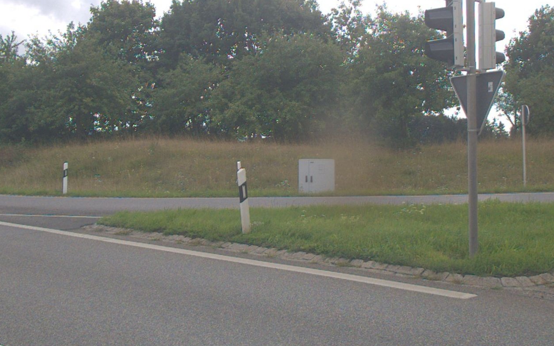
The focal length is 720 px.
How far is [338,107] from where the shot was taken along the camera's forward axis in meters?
38.6

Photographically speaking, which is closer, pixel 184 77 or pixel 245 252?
pixel 245 252

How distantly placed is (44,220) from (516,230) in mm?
9270

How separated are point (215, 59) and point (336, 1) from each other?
33.0 feet

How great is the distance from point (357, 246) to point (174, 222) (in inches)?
158

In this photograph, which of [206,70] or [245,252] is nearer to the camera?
[245,252]

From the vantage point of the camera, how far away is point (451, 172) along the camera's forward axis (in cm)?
2748

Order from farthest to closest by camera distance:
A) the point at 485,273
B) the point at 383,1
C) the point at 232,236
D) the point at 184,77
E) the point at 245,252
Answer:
the point at 184,77 > the point at 383,1 > the point at 232,236 > the point at 245,252 > the point at 485,273

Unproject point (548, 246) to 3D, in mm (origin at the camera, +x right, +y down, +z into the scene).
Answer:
(3346, 860, 8930)

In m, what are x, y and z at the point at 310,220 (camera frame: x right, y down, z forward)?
(0.52, 0.70, 11.02)

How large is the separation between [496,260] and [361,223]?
289 cm

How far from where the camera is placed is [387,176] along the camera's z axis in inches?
1065

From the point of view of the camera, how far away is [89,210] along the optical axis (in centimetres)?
1712

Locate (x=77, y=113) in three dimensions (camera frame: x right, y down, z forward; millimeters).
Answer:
(-10795, -3058, 38369)

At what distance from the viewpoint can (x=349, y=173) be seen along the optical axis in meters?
27.4

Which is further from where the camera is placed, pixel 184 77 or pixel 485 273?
pixel 184 77

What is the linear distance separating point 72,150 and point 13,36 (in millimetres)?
25027

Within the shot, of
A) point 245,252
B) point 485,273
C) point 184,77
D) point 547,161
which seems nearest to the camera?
point 485,273

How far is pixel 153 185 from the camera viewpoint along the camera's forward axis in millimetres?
28588

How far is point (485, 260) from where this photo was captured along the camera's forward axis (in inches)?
325

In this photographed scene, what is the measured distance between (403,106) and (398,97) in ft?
3.18

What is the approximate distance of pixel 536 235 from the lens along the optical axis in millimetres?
9791

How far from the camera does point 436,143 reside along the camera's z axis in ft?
112
